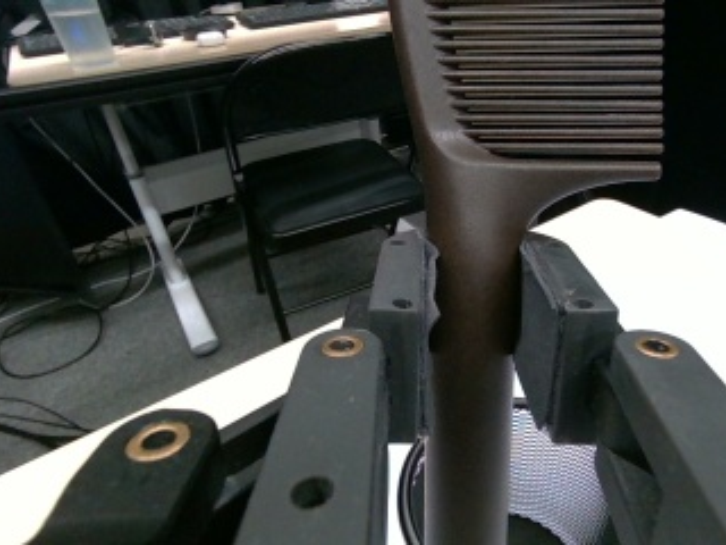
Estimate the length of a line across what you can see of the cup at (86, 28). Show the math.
Physical size ≈ 7.9 cm
Endpoints: (59, 39), (102, 23)
Size in pixels = √((102 − 59)² + (39 − 23)²) = 46 px
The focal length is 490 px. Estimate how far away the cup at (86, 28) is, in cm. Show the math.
Depth = focal length × physical size ÷ size in pixels = 490 × 7.9 ÷ 46 = 84.2 cm
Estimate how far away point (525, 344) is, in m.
0.090
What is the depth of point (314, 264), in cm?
161.1
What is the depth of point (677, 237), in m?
0.509
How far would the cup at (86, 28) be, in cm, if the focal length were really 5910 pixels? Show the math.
Depth = focal length × physical size ÷ size in pixels = 5910 × 7.9 ÷ 46 = 1015.0 cm
